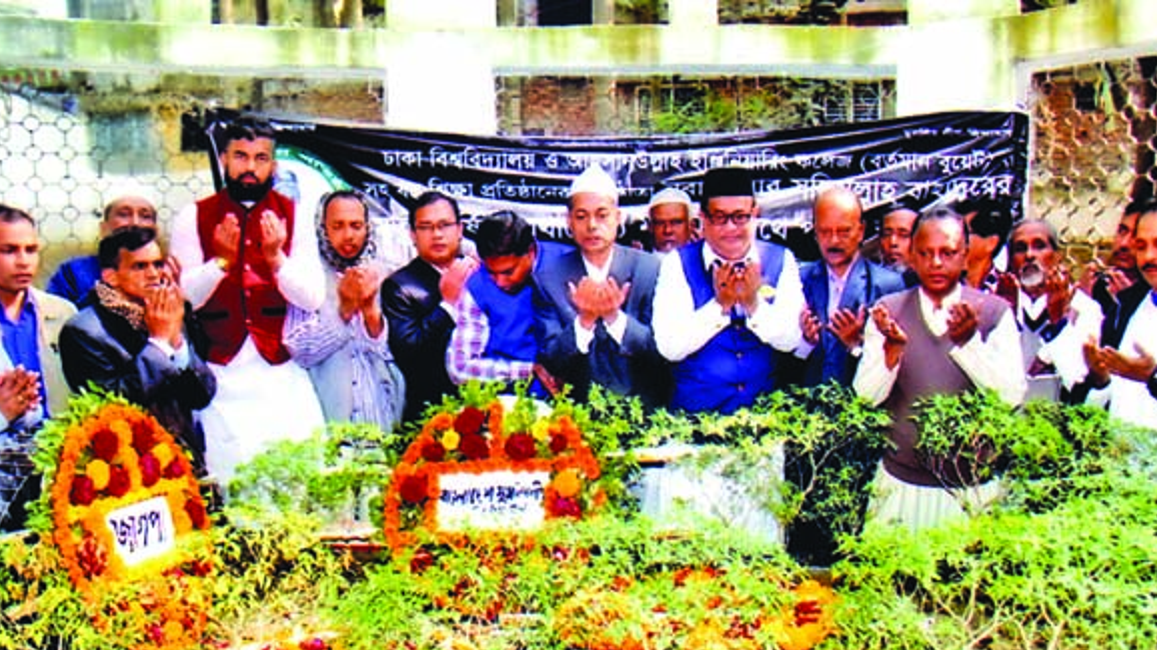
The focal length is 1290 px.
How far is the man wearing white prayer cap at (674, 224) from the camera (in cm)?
666.4
